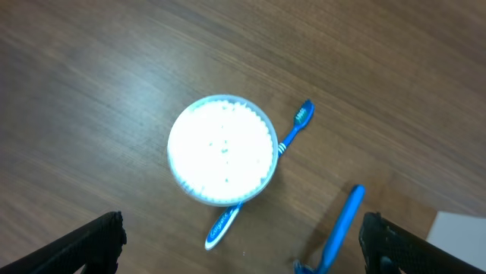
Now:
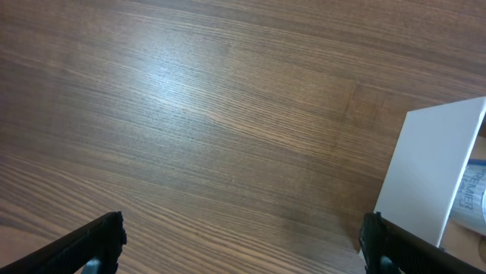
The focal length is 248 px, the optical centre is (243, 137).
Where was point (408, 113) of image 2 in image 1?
[439, 213]
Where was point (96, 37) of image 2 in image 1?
[119, 40]
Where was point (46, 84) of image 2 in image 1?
[32, 75]
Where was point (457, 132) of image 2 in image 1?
out of view
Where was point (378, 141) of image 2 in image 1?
hidden
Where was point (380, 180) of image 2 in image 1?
out of view
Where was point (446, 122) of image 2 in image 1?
out of view
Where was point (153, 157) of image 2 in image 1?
[150, 203]
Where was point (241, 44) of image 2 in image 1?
[285, 97]
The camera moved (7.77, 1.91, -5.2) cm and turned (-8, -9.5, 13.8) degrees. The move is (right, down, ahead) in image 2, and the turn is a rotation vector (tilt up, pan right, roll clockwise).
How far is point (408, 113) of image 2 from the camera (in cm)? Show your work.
In image 1: (439, 213)
Lens distortion: small
With the camera's turn undone = (439, 213) rotated by (8, 9.5, -13.8) degrees = (522, 126)
Shift in x = 522 − 408 = 114 px
Pixels from centre = 522 − 243 = 279 px
Depth = (focal length × move right − pixels from centre × move ahead) ÷ shift = (248 × 7.77 − 279 × (-5.2)) ÷ 114 = (1926.96 − (-1450.8)) ÷ 114 = 3377.76 ÷ 114 = 29.6 cm
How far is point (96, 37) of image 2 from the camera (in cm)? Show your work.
In image 1: (119, 40)
Lens distortion: small
With the camera's turn undone = (119, 40) rotated by (8, 9.5, -13.8) degrees = (139, 35)
Shift in x = 139 − 96 = 43 px
Pixels from centre = 139 − 243 = -104 px
Depth = (focal length × move right − pixels from centre × move ahead) ÷ shift = (248 × 7.77 − (-104) × (-5.2)) ÷ 43 = (1926.96 − 540.8) ÷ 43 = 1386.16 ÷ 43 = 32.2 cm
